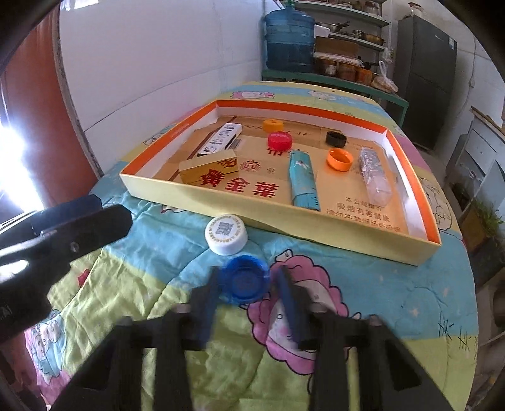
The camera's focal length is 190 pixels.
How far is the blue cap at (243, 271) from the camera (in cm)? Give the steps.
Real span ≈ 3.0 cm
Edge pixels: (242, 255), (247, 303)
Apparent span = √((247 − 242)² + (303 − 255)²) = 48 px
Depth = focal length × real span ÷ apparent span = 190 × 3.0 ÷ 48 = 11.9 cm
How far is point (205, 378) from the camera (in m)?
0.08
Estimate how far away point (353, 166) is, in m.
0.20
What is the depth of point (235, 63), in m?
0.51
